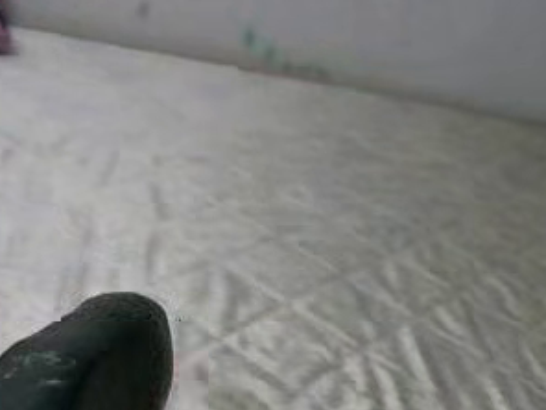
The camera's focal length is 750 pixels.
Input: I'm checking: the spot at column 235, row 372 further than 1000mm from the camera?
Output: no
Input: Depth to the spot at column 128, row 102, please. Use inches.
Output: Approximately 44.6in.
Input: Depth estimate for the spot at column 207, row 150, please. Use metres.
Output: Roughly 1.041m.
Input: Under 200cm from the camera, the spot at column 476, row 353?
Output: yes
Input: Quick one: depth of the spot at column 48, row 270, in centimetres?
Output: About 73.8cm from the camera.
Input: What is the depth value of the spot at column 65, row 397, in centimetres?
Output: The spot at column 65, row 397 sits about 7.2cm away.
